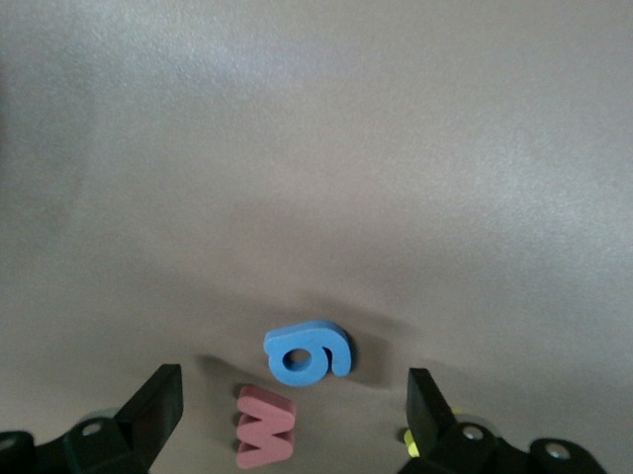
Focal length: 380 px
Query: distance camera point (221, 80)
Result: It's 135 millimetres away.
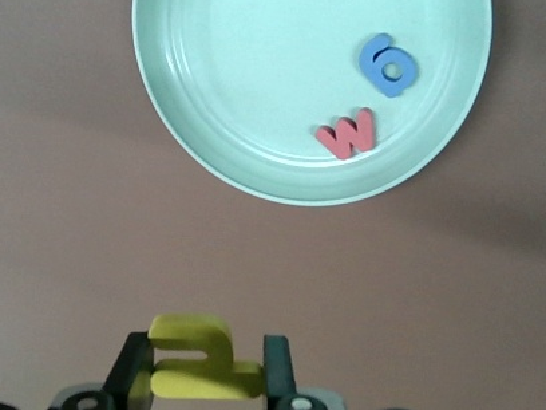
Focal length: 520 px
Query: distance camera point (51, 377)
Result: It's 544 millimetres away.
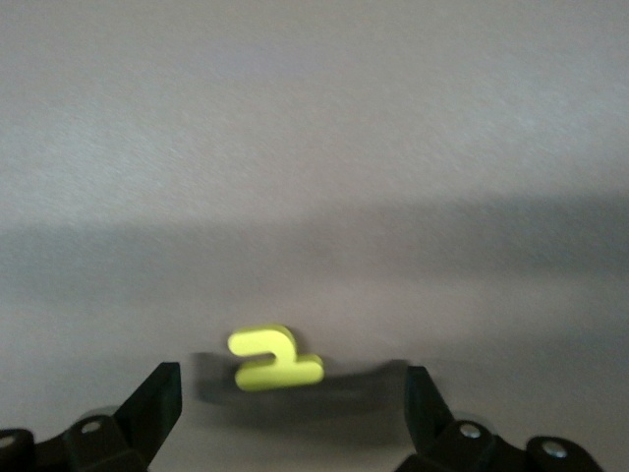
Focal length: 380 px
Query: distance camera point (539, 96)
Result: It's 138 millimetres away.
